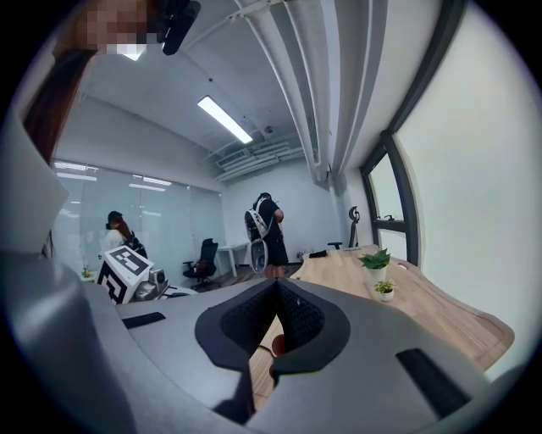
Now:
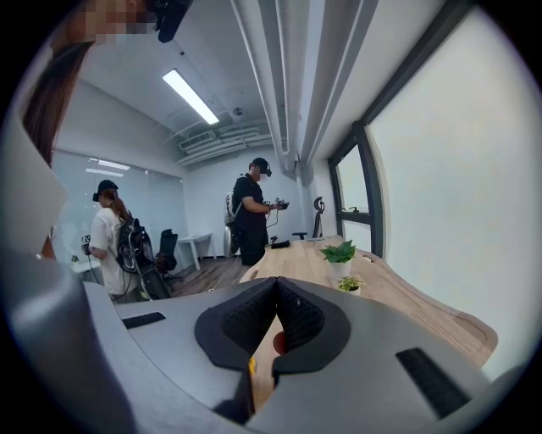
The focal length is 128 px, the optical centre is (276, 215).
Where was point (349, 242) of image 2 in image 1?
[384, 251]
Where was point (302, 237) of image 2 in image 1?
[338, 247]
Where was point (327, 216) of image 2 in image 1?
[362, 225]
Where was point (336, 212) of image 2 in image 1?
[372, 221]
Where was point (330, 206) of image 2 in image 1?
[365, 215]
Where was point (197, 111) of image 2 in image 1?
[231, 131]
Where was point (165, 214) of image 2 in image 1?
[205, 225]
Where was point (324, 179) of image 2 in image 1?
[358, 188]
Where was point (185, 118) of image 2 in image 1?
[220, 138]
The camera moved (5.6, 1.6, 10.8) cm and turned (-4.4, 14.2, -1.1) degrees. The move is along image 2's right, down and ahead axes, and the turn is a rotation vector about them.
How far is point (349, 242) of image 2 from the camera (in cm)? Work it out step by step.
In image 1: (384, 251)
Lens distortion: too large to triangulate
Estimated depth ≈ 53.3 cm
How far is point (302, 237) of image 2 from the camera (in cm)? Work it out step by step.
In image 1: (338, 247)
Lens distortion: small
With the camera's turn undone = (338, 247) rotated by (4.4, -14.2, 1.1) degrees = (301, 235)
Disparity in y = 235 - 237 = -2 px, too small to triangulate
Estimated depth ≈ 209.9 cm
